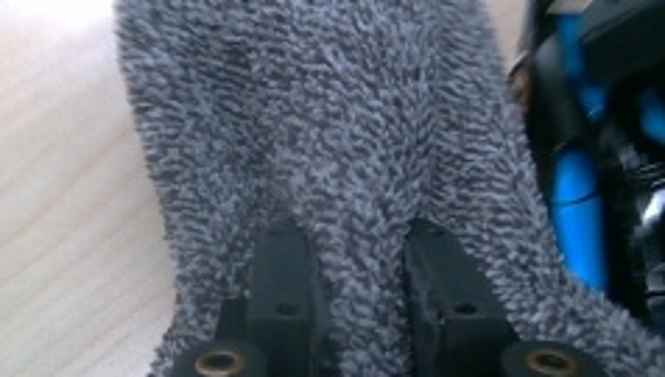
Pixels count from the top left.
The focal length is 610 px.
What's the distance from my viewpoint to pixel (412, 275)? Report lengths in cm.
Roughly 8.0 cm.
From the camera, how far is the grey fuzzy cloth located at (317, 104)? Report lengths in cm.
Depth: 8.5 cm.
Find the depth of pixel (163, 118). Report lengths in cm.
9.1 cm or so.
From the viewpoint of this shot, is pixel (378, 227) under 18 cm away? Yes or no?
Yes
